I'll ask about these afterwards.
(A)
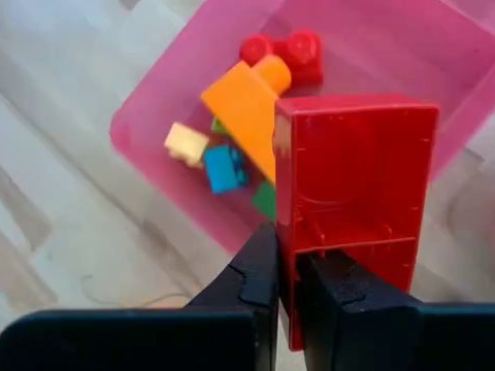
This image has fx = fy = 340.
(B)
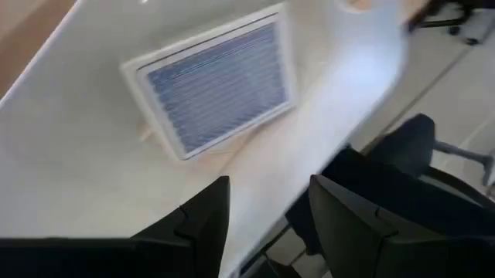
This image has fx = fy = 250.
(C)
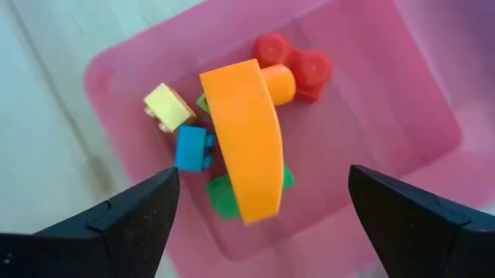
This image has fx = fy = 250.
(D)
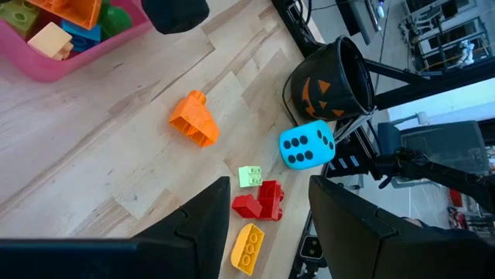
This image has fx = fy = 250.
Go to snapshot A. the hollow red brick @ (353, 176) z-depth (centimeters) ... 10
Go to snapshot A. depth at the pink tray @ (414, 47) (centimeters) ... 26
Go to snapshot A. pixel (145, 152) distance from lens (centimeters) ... 30
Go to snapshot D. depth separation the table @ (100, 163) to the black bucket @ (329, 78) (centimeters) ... 22
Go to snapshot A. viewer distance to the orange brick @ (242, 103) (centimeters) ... 23
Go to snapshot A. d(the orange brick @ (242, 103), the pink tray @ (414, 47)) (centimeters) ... 15
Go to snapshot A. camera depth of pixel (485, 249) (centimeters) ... 24
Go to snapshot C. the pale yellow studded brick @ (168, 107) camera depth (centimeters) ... 18
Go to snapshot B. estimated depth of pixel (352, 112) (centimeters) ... 15
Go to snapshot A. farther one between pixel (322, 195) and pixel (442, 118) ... pixel (442, 118)
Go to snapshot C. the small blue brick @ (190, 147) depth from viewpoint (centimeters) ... 18
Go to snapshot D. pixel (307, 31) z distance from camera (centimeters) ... 67
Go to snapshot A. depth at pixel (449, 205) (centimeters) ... 24
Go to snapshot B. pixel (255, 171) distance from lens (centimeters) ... 17
